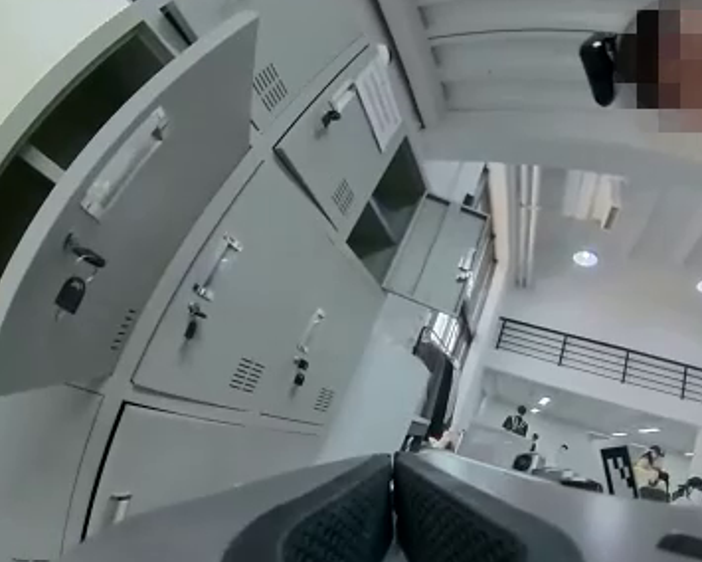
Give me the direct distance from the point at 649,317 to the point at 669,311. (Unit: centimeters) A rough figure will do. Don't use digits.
Forty-eight centimetres.
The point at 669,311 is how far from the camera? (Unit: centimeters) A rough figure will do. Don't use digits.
Three hundred ninety-two centimetres.
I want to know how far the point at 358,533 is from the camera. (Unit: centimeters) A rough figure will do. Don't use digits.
Eight centimetres.
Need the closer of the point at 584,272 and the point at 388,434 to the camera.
The point at 388,434.
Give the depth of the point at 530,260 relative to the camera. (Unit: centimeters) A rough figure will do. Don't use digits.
Four hundred ninety-four centimetres.
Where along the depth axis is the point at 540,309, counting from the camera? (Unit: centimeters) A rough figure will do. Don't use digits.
Five hundred nine centimetres.
